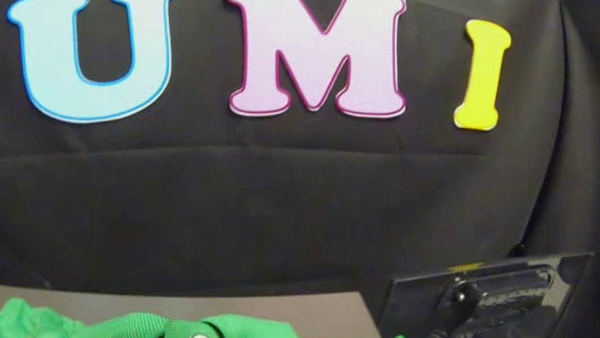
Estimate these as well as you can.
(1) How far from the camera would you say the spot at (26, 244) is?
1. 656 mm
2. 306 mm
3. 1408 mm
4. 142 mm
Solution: 1. 656 mm
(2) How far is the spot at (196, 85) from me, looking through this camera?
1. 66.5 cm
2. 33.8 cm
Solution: 1. 66.5 cm
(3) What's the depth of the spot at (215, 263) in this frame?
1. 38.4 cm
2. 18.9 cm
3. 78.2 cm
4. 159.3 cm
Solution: 3. 78.2 cm
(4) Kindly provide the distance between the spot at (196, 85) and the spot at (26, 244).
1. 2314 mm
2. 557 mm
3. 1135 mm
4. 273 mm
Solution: 2. 557 mm
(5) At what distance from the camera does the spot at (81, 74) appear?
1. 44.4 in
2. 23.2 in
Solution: 2. 23.2 in
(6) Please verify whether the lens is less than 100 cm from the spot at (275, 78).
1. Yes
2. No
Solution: 1. Yes
